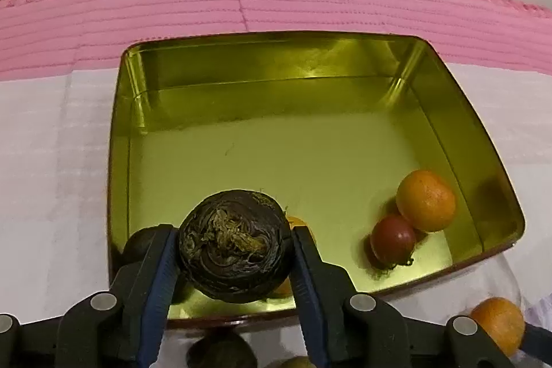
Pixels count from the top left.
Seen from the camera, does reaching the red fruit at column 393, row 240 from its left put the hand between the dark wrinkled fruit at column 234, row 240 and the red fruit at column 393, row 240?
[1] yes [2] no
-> [1] yes
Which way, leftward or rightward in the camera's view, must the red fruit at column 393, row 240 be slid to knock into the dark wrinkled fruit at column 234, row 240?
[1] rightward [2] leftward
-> [2] leftward
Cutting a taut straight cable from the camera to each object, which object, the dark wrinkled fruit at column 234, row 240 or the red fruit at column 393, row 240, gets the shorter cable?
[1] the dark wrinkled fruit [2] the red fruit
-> [1] the dark wrinkled fruit
